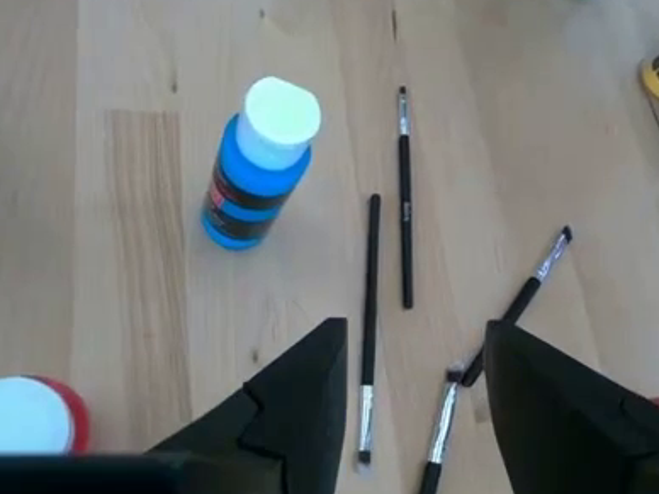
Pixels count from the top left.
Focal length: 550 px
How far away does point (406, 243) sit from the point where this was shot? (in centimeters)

30.1 cm

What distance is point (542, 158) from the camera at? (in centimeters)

36.2 cm

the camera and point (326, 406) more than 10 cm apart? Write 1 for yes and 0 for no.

0

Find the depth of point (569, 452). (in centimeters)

6.9 cm

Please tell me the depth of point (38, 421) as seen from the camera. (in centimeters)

13.8 cm

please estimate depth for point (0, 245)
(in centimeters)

24.3 cm

